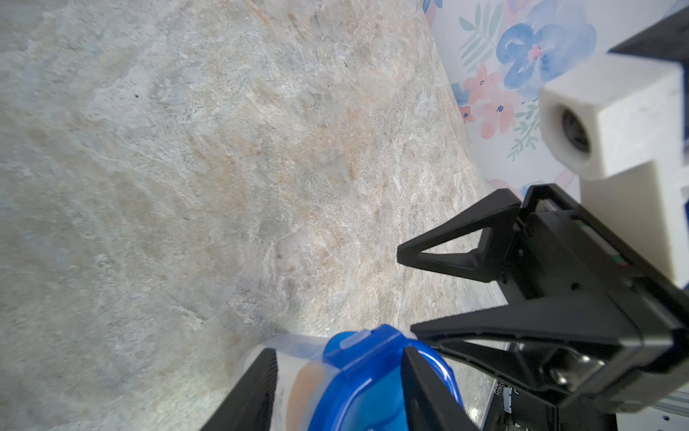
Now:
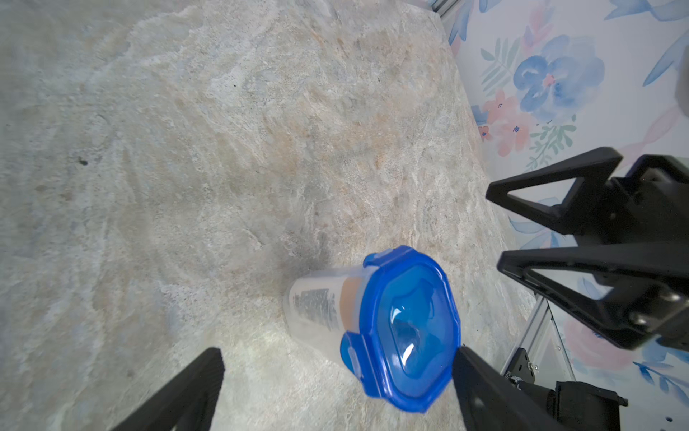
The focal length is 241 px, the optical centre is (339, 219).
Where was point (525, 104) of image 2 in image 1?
[509, 80]
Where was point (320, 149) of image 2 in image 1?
[277, 168]
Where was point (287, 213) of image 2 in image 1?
[237, 266]
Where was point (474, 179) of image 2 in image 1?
[459, 170]
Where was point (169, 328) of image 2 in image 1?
out of view
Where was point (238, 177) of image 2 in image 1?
[157, 233]
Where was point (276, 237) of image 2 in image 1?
[224, 304]
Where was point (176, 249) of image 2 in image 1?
[58, 369]
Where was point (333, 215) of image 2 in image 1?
[301, 253]
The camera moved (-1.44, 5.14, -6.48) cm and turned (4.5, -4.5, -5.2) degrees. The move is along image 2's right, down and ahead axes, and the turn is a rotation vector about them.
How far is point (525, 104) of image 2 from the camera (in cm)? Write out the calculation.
Same point in image 1: (509, 80)
Lens distortion: small, but non-square pixels can throw off triangulation
Estimated depth ≈ 54.4 cm
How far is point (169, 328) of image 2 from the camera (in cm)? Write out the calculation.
Same point in image 1: out of view, so can't triangulate
Estimated depth ≈ 19.3 cm
